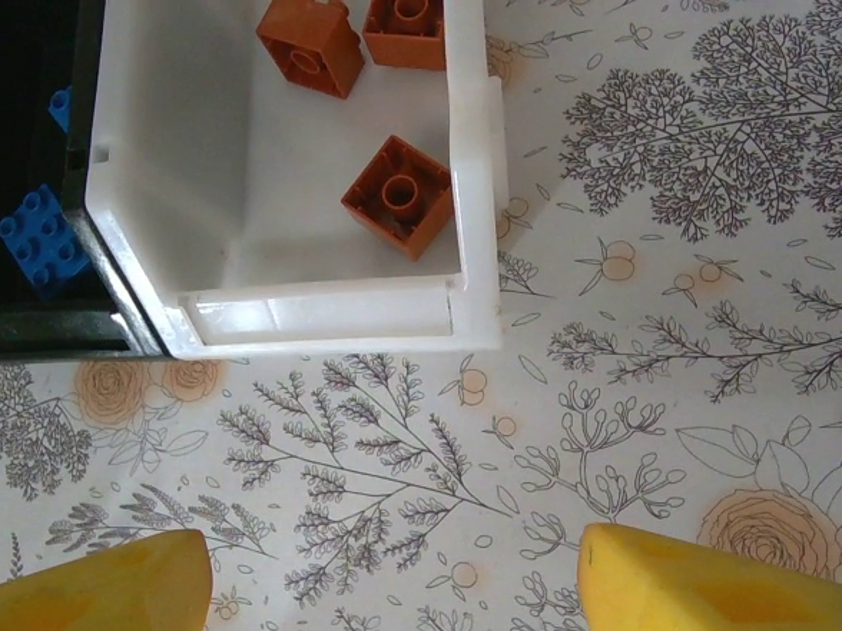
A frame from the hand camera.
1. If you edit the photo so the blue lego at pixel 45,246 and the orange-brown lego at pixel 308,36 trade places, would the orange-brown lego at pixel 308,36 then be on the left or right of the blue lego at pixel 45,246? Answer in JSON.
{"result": "left"}
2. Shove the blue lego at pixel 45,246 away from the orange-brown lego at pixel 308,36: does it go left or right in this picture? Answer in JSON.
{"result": "left"}
